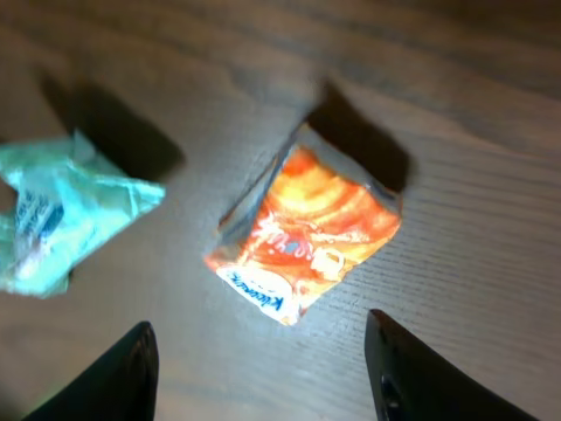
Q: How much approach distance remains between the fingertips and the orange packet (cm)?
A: 5.5 centimeters
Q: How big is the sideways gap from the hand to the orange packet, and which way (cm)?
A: 2.4 centimeters to the right
